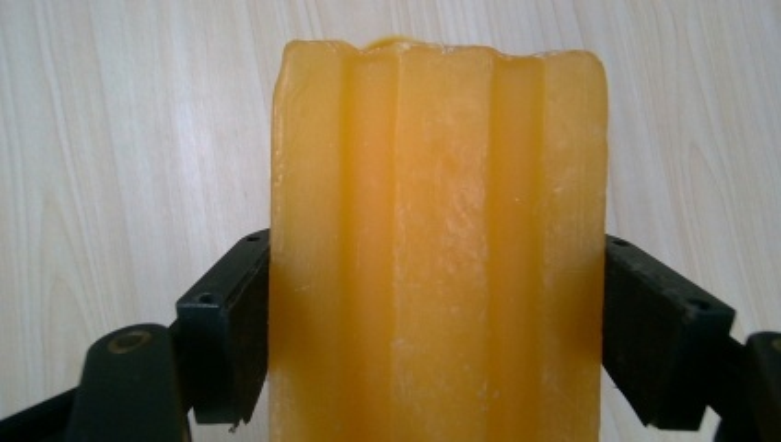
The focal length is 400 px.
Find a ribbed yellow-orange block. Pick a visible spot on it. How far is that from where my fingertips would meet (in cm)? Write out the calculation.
Where the fingertips would meet: at (421, 244), depth ≈ 11.2 cm
Ribbed yellow-orange block: at (441, 150), depth ≈ 7.7 cm
Ahead = object depth - fingertip depth = 7.7 - 11.2 = -3.5 cm
Right of the fingertips ≈ 0.1 cm
Down from the fingertips ≈ -2.0 cm
Straight-line distance = sqrt(ahead^2 + right^2 + down^2) = sqrt((-3.5)^2 + 0.1^2 + (-2.0)^2) = 4.0 cm
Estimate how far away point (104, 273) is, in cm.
20.8
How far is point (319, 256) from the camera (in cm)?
7.8
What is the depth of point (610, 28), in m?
0.226
